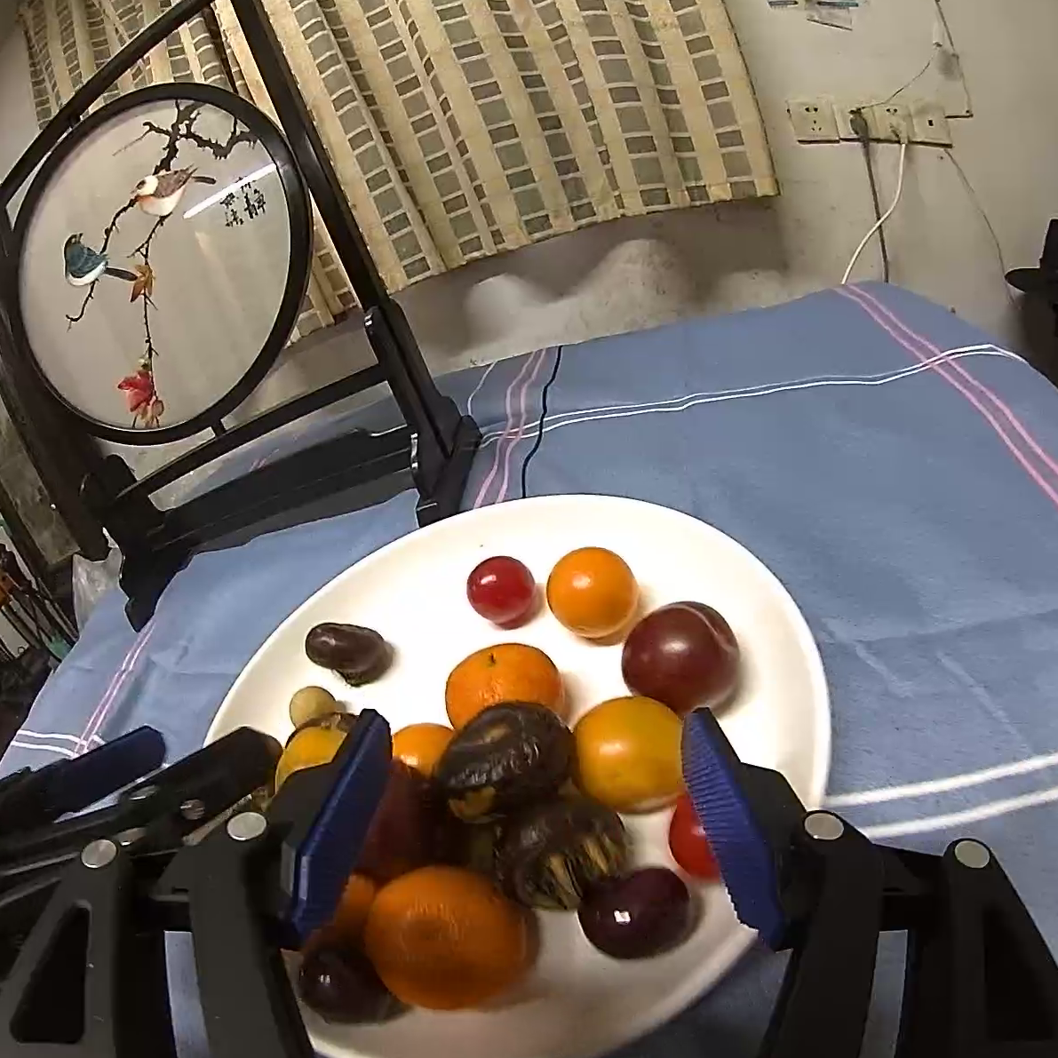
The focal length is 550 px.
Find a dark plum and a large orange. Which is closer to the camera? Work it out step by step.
Dark plum: pixel (680, 658), depth ≈ 16.7 cm
Large orange: pixel (447, 938), depth ≈ 11.8 cm
Comparison: 11.8 < 16.7
Closer to the camera: large orange
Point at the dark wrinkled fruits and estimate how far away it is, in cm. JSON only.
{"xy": [509, 760], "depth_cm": 13.9}
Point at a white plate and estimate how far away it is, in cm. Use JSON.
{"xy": [784, 632], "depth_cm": 17.2}
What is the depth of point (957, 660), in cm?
16.3
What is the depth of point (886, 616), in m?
0.192
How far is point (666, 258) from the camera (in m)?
0.844
